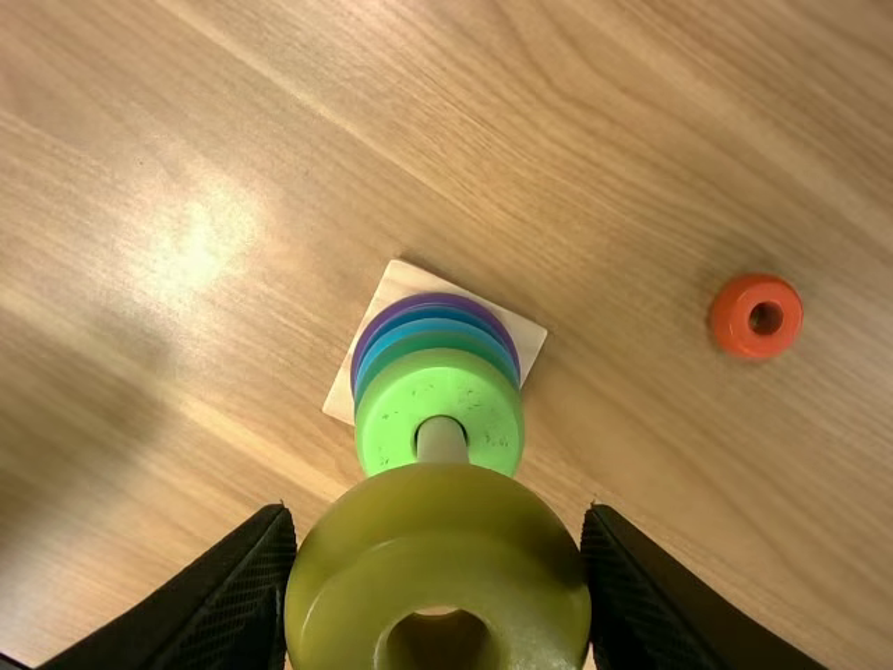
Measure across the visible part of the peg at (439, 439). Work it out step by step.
Real span ≈ 1.4 cm
Edges: (416, 439), (466, 439)
Apparent span = 466 - 416 = 50 px
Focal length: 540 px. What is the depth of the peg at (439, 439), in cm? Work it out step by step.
Depth = focal length × real span / apparent span = 540 × 1.4 / 50 = 15.1 cm
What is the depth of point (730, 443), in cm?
29.6
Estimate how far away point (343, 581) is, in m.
0.079
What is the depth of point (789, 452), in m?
0.299
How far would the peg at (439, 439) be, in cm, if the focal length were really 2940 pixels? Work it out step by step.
Depth = focal length × real span / apparent span = 2940 × 1.4 / 50 = 82.3 cm
